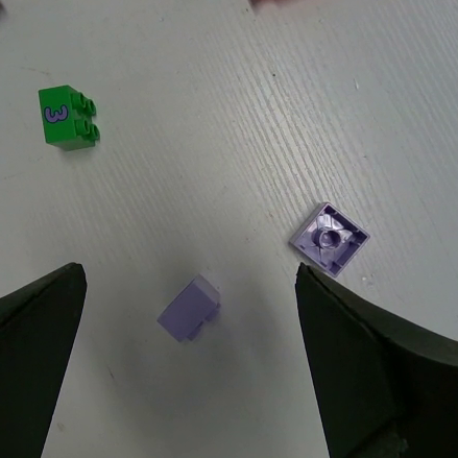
If a strip of tape covers one side edge of the picture far enough to hide the green brick at pixel column 68, row 112 but not the purple brick at pixel column 196, row 306, which edge is it on: left or right?
A: left
B: right
A: left
Which of the two gets the smaller horizontal pixel coordinate, the purple brick at pixel column 196, row 306 or the green brick at pixel column 68, row 112?
A: the green brick
B: the purple brick
A: the green brick
